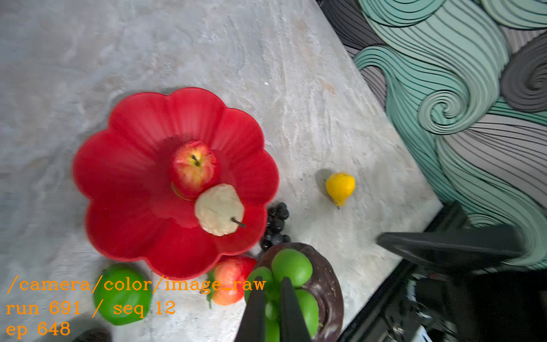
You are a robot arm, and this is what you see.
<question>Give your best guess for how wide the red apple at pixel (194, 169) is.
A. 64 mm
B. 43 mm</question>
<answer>A.</answer>
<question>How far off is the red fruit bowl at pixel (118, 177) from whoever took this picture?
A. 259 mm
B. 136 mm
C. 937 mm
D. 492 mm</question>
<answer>A.</answer>
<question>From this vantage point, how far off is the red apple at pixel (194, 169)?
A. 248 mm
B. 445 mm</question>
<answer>A.</answer>
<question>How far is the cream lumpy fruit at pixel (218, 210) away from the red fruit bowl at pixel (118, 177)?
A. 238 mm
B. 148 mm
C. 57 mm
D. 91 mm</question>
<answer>B.</answer>
